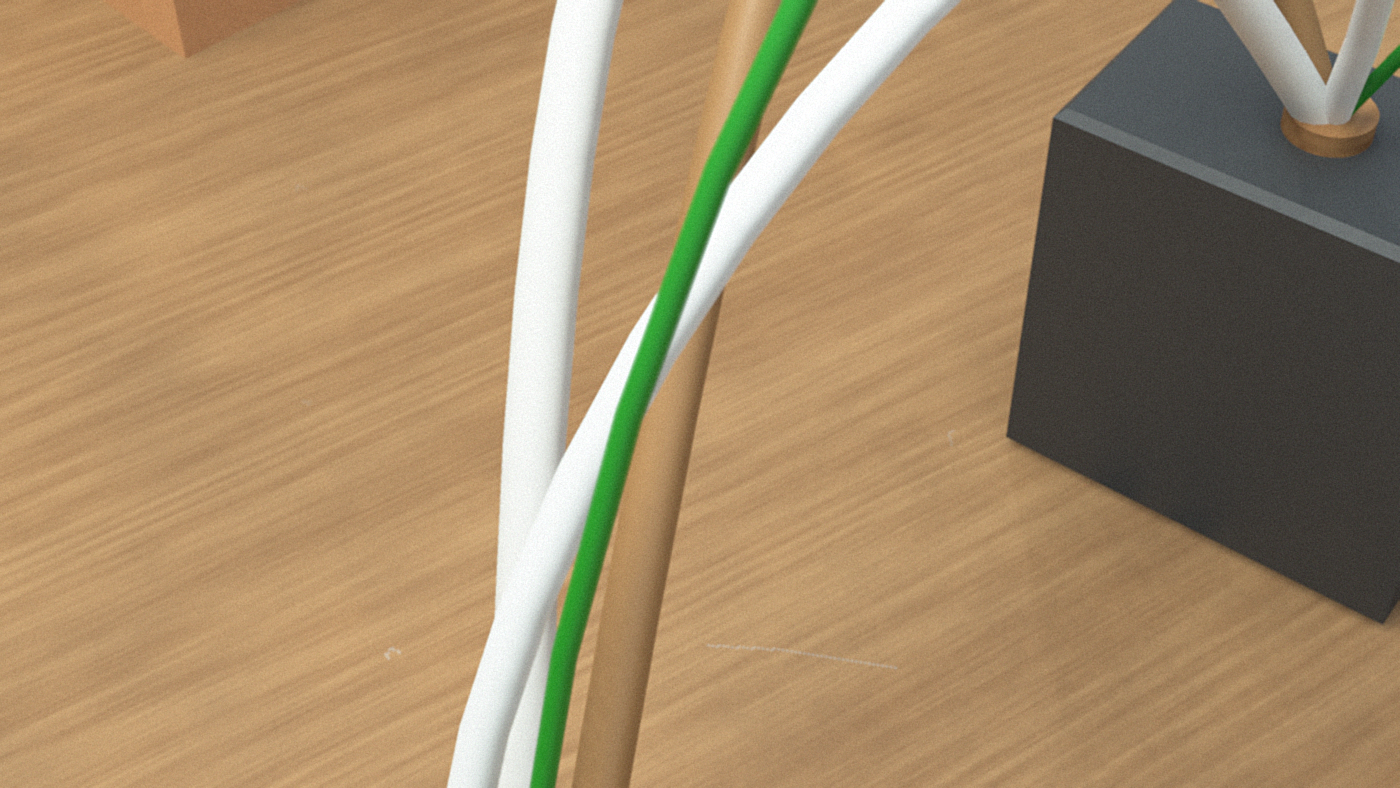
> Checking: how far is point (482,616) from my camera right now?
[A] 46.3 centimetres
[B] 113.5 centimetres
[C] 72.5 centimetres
A
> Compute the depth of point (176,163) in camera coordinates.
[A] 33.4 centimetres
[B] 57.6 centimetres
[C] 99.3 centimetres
B
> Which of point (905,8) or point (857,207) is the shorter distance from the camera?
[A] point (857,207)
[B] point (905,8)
B
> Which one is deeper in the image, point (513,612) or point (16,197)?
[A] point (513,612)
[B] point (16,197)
B
